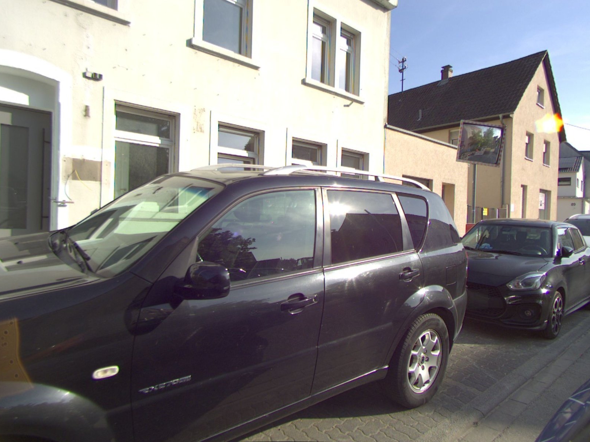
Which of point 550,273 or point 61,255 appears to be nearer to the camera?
point 61,255

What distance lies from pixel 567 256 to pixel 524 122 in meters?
16.1

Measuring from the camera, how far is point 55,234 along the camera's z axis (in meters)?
2.30

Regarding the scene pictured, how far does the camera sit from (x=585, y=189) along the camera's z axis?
36047 mm

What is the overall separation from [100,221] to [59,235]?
367 millimetres

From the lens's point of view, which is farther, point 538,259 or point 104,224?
point 538,259

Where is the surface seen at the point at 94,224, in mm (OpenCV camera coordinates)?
(-1237, 20, 2227)

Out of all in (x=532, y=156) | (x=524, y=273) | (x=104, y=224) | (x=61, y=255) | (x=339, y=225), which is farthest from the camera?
(x=532, y=156)

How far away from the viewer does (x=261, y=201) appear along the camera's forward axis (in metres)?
1.92

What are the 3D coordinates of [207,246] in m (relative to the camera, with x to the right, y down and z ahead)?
(-0.81, 0.23, 3.36)

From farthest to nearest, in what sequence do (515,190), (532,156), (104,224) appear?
(532,156) → (515,190) → (104,224)

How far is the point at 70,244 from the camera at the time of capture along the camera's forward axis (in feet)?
6.28

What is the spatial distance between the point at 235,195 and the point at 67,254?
94 cm

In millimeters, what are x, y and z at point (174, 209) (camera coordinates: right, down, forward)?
(-635, -57, 1910)

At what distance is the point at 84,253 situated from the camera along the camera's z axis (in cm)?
182

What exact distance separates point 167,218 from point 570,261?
5.58 metres

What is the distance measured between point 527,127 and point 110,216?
21153mm

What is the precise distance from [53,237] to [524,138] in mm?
20995

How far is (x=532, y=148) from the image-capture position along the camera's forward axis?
1963 centimetres

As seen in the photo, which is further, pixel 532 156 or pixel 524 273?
pixel 532 156

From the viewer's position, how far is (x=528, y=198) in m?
19.1

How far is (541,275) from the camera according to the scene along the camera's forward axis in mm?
4563

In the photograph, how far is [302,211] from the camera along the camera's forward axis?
228 centimetres
